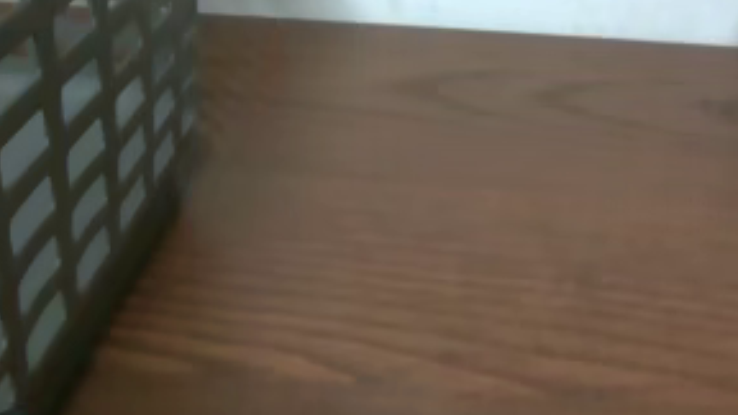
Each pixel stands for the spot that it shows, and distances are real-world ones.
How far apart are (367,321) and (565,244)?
10.8 cm

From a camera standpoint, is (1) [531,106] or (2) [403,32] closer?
(1) [531,106]

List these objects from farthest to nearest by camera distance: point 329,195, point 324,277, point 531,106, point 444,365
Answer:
1. point 531,106
2. point 329,195
3. point 324,277
4. point 444,365

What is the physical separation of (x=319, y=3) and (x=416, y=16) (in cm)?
7.0

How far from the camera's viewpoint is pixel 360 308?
363 mm

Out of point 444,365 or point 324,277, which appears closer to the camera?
point 444,365

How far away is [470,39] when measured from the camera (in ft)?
1.930

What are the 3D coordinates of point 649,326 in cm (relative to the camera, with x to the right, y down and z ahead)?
(12.1, 5.1, 35.1)

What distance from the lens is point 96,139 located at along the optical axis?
0.289m

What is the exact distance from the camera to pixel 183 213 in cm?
42.1

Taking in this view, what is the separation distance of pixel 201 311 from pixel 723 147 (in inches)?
12.13

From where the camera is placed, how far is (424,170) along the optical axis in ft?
1.482

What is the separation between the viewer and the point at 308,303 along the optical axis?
367 mm

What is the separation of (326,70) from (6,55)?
339 mm

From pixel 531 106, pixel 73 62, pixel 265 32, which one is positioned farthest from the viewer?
pixel 265 32

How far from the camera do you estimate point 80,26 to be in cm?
26.1

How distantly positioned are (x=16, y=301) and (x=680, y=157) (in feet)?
1.155

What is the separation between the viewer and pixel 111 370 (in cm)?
33.6

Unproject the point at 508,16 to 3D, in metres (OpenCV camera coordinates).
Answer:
(0.102, -0.138, 0.589)

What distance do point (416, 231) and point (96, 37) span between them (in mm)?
186

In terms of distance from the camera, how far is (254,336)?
0.352 m

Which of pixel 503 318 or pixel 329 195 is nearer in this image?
pixel 503 318

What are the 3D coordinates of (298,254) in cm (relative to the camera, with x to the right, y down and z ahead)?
(-3.2, 2.2, 39.4)
